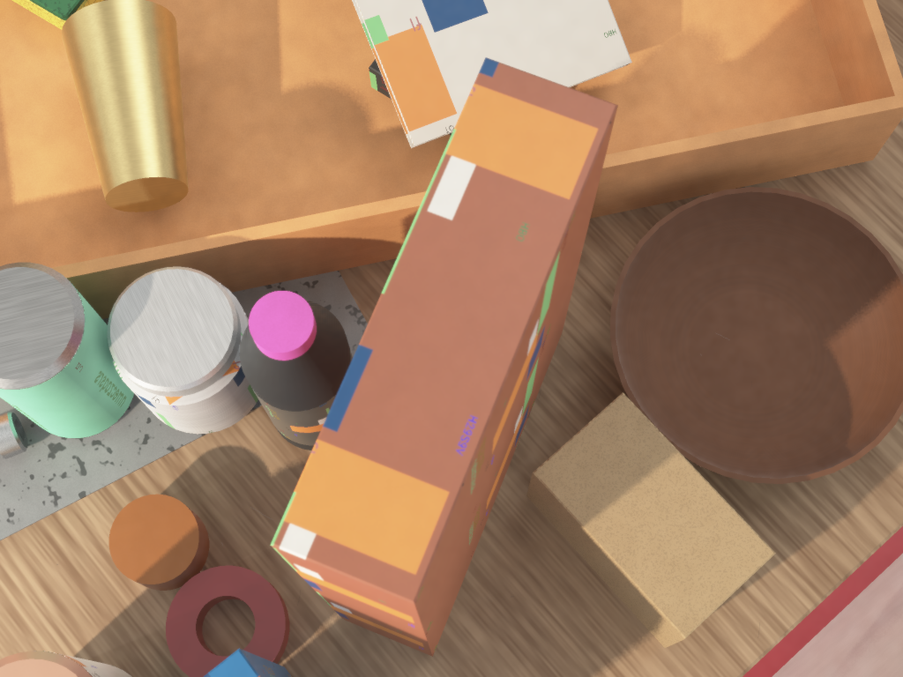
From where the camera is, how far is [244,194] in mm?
824

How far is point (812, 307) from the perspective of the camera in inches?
31.55

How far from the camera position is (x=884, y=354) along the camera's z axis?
2.540 feet

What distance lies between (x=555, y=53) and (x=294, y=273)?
20.0cm

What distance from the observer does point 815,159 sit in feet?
2.65

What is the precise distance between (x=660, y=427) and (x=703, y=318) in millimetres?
81

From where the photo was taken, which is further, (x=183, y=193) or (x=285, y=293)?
(x=183, y=193)

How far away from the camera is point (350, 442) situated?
0.48 m

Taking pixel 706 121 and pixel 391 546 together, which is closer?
pixel 391 546

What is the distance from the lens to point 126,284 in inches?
29.98

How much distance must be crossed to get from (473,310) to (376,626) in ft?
0.83

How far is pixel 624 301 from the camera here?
2.541 feet

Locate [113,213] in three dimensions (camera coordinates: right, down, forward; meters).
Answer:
(-0.202, -0.075, 0.821)

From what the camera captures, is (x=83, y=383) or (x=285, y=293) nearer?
(x=285, y=293)

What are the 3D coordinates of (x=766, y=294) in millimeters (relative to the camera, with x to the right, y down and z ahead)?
(184, -26, 804)

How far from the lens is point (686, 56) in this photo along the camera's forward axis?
848mm

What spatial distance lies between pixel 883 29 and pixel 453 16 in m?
0.24

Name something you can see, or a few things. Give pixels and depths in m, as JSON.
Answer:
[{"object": "jar", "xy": [182, 349], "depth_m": 0.702}, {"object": "can", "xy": [56, 354], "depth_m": 0.673}]
